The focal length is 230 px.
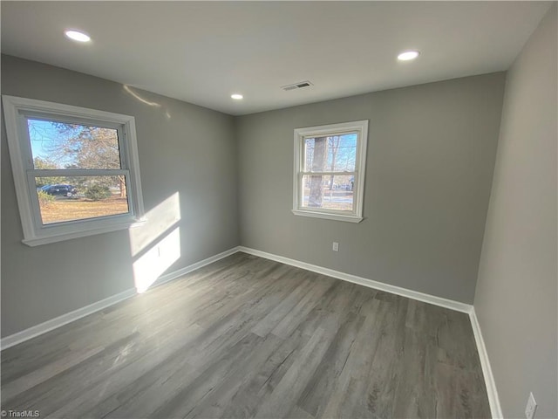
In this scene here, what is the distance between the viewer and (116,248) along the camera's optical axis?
2574mm

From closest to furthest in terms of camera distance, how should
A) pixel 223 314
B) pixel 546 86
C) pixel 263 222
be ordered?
pixel 546 86, pixel 223 314, pixel 263 222

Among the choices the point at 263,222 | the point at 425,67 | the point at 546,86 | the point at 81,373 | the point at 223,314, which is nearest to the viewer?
the point at 546,86

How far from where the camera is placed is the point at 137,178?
2.68 m

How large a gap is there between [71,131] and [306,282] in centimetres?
313

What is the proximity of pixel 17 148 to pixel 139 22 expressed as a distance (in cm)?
154

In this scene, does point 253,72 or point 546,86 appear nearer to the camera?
point 546,86

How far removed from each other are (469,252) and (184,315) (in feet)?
9.98

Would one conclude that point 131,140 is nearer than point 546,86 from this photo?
No

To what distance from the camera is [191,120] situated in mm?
3205

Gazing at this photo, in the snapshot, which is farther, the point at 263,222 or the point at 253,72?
the point at 263,222

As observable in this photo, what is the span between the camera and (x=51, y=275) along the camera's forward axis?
214 cm

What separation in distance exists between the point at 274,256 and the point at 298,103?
2.42 m

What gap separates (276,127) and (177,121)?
140 centimetres

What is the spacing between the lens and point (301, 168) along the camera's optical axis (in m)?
3.42

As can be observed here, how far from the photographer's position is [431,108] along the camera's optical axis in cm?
239

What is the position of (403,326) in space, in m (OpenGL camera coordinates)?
(1.21, -1.15, -2.23)

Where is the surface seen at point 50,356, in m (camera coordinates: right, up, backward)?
(-1.86, -1.19, -1.85)

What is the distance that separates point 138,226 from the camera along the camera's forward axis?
2.75 metres

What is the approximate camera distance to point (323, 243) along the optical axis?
334 cm

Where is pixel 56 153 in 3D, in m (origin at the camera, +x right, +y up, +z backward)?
(-2.10, 0.53, -2.15)

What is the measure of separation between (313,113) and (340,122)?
0.43 m

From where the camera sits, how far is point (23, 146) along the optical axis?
196cm
